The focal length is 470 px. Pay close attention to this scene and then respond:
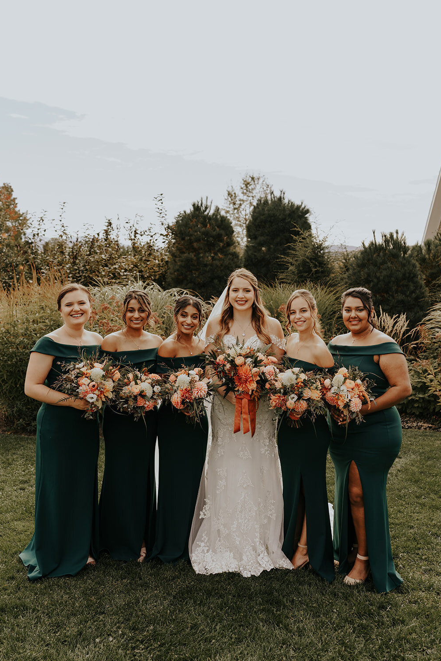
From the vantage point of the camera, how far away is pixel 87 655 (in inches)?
125

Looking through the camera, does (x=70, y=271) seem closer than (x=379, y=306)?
No

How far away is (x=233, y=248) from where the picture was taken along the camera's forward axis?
1380 cm

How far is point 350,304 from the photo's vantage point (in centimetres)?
408

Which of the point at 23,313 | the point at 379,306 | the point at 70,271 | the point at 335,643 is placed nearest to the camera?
the point at 335,643

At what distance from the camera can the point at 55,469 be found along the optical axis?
4.21 m

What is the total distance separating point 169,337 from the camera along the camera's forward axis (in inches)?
178

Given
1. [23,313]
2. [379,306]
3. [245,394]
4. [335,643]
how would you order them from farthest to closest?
[379,306]
[23,313]
[245,394]
[335,643]

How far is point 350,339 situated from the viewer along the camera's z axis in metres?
4.24

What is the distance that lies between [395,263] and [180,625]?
9.44 meters

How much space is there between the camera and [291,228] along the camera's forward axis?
48.0 ft

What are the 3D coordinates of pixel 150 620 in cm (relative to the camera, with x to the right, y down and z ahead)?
(-52, 217, 355)

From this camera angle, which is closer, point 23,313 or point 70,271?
point 23,313

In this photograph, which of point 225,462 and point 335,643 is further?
point 225,462

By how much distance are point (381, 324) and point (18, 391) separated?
24.5 feet

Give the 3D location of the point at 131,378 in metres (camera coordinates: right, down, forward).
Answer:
(-0.76, 0.41, 4.08)

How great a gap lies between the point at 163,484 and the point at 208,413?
780 mm

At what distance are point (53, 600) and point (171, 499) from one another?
1.24 m

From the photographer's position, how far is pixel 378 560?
155 inches

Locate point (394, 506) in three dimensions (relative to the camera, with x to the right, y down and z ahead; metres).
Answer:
(2.16, 2.17, 5.87)

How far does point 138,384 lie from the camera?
13.3ft

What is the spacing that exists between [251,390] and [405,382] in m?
1.26

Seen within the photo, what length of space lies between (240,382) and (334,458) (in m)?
1.15
